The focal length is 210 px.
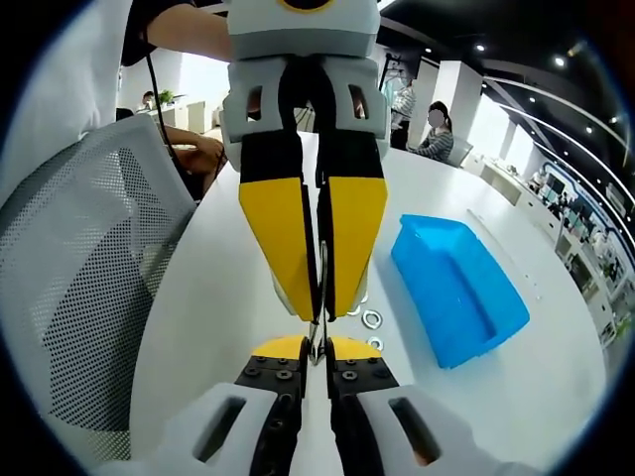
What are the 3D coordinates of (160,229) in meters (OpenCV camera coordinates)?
(-0.192, -0.015, 0.201)

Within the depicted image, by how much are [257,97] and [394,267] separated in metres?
0.215

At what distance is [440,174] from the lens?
2.053 ft

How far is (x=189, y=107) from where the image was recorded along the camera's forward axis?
107.25 inches

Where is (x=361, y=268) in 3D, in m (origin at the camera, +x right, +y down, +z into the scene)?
(0.014, 0.009, 0.068)

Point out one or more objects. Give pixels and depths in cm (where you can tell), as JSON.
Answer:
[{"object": "blue container", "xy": [456, 287]}, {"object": "white tabletop", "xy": [213, 297], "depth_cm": 16.2}]

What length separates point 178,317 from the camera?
5.42 inches

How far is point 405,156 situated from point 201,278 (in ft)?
2.523

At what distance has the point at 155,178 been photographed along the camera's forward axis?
192 mm

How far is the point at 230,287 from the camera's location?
0.174 metres

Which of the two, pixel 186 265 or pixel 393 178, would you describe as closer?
pixel 186 265

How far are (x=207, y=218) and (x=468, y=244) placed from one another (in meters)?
0.346

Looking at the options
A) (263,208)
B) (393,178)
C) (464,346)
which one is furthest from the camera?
(393,178)

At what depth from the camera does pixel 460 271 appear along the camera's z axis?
0.237 metres

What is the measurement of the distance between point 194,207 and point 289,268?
0.262m

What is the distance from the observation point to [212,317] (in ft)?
0.483

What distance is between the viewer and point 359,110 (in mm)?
81
